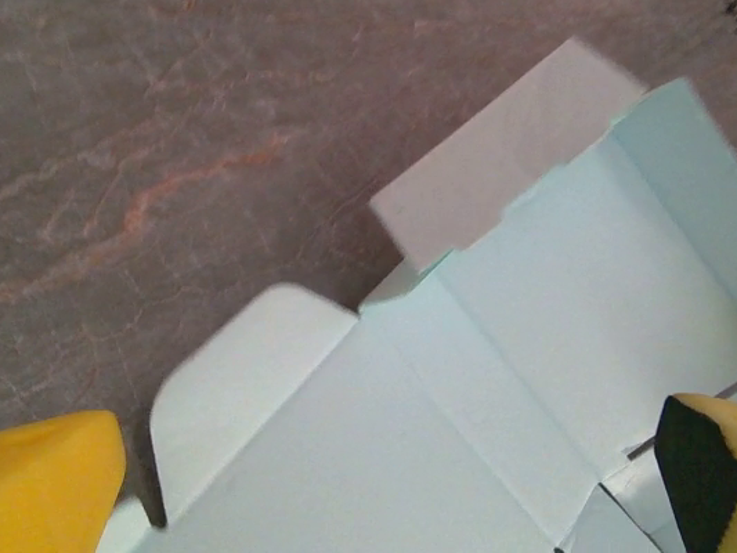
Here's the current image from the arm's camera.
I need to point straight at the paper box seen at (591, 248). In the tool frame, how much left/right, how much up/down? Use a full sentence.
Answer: To center the paper box seen at (591, 248) on the tool axis, the gripper moves 9.0 centimetres to the right and 4.3 centimetres down.
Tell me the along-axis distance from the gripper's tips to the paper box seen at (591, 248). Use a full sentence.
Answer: The forward offset of the paper box seen at (591, 248) from the gripper's fingertips along the gripper's pointing direction is 14.5 centimetres.
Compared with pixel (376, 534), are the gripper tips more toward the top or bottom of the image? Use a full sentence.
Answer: The gripper tips are nearer the top of the image than pixel (376, 534).
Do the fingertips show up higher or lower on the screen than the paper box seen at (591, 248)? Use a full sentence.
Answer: In the photo, the fingertips appear lower than the paper box seen at (591, 248).
